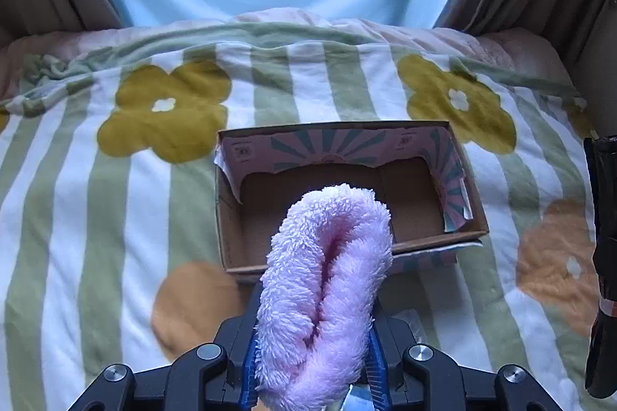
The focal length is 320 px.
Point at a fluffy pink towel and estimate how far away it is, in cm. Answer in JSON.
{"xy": [330, 257], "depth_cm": 9.7}
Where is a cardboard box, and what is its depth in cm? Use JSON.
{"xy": [413, 164], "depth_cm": 45.1}
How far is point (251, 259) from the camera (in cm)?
37.3
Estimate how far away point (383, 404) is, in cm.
7.0
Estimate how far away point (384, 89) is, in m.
0.533
